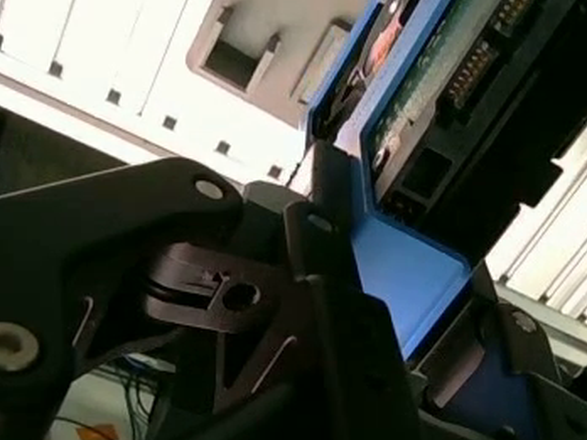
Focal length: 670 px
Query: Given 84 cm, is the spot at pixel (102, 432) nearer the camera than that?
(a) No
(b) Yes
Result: (a) No
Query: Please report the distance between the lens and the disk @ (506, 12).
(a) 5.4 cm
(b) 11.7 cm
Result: (b) 11.7 cm
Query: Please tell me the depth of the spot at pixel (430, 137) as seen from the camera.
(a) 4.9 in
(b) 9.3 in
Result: (a) 4.9 in
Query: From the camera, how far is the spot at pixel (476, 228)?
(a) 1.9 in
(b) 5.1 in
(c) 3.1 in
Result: (b) 5.1 in
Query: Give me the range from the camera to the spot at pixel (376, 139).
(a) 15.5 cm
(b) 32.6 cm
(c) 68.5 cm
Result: (a) 15.5 cm
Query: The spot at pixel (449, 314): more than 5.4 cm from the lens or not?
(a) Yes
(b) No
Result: (a) Yes
